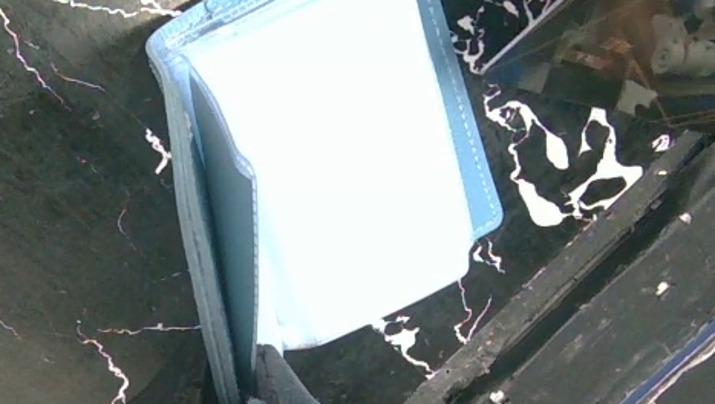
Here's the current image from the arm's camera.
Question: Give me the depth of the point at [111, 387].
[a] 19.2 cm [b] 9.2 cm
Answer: [a]

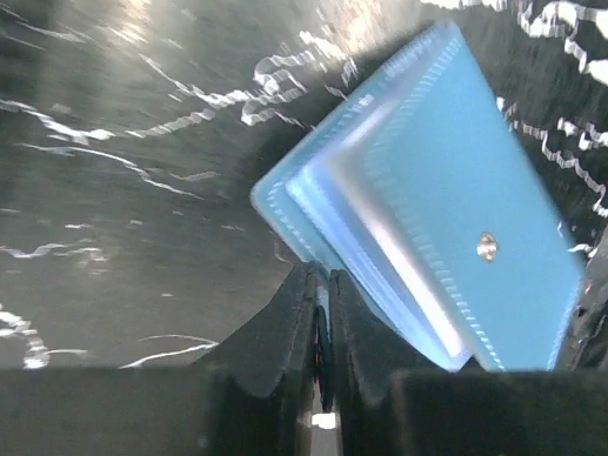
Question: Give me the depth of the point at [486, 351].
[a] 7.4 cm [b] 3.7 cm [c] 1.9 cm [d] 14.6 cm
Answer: [d]

